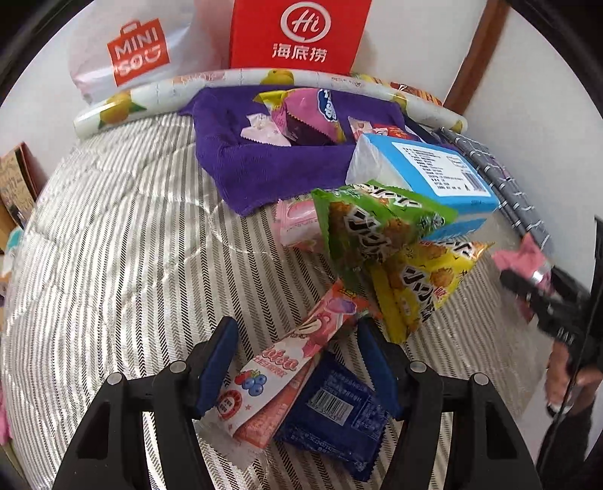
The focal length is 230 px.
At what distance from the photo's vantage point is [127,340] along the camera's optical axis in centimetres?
10.4

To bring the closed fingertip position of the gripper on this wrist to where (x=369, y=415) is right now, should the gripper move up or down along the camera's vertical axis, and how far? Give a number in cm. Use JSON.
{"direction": "down", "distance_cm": 4.3}

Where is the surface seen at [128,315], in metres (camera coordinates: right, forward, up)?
(-0.105, 0.113, -0.033)

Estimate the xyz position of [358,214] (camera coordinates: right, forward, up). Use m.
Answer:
(0.027, 0.101, 0.021)

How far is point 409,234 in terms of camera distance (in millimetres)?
107

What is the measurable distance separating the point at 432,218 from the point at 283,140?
0.172m

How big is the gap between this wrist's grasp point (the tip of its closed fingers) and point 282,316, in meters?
0.009

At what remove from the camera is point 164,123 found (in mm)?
240

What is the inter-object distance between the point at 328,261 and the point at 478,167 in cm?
38.5

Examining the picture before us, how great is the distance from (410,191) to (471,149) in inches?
13.92

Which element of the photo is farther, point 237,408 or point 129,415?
point 237,408

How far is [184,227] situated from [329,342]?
0.419ft

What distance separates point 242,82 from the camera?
0.254m

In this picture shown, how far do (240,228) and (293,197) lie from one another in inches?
2.13

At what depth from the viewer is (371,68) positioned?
411 mm

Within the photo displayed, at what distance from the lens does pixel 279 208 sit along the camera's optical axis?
0.563 ft

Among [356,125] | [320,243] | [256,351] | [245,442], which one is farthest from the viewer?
[356,125]

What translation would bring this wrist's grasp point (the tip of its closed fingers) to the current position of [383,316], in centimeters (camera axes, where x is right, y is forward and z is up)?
(5.6, 0.9, -0.1)

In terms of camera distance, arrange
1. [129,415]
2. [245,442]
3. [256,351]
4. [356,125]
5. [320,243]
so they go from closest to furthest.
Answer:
1. [129,415]
2. [245,442]
3. [256,351]
4. [320,243]
5. [356,125]

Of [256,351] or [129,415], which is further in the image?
[256,351]

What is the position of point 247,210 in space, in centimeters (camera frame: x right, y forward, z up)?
(-3.6, 16.2, 3.7)

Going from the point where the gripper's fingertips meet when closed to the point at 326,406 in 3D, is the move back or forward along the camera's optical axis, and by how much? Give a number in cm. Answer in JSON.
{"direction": "back", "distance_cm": 3.4}

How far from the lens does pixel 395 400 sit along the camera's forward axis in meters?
0.063

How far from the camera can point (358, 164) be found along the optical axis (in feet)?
0.589

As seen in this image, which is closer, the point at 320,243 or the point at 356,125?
the point at 320,243

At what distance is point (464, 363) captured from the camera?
13.2 cm

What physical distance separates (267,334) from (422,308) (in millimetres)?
95
